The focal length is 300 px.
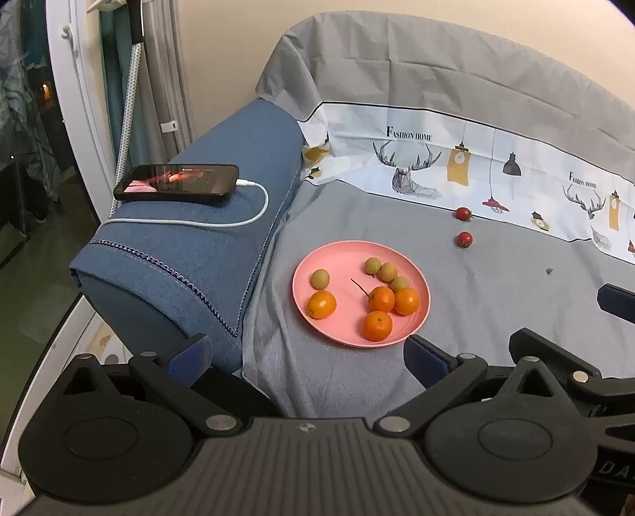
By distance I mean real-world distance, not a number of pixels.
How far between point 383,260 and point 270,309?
0.203m

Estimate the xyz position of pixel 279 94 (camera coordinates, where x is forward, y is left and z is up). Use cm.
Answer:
(67.0, 7.9, 44.3)

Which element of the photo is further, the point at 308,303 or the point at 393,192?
the point at 393,192

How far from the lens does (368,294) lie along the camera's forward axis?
39.4 cm

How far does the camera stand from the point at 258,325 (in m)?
0.371

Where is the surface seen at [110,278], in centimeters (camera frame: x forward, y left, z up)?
(23.2, 18.8, -1.2)

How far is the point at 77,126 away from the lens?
0.679 m

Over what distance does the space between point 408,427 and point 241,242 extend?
323mm

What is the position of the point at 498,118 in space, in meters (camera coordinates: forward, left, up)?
(0.603, -0.507, 0.398)

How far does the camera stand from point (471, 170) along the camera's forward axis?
26.96 inches

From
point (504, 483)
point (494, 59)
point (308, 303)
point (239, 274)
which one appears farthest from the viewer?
point (494, 59)

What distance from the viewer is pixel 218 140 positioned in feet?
1.532

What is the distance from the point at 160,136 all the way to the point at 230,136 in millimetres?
430

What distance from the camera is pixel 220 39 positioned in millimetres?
750

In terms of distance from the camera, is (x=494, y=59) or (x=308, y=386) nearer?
(x=308, y=386)

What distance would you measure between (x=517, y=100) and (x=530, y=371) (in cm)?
85.6

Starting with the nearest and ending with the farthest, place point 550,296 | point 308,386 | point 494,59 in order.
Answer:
point 308,386 < point 550,296 < point 494,59

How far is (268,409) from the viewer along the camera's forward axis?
0.303 m

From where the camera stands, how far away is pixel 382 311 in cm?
37.2

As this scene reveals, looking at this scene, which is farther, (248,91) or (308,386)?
(248,91)

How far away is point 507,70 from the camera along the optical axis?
53.3 cm

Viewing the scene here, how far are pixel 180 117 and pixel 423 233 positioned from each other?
0.886 metres

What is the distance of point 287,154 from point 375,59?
0.366 metres
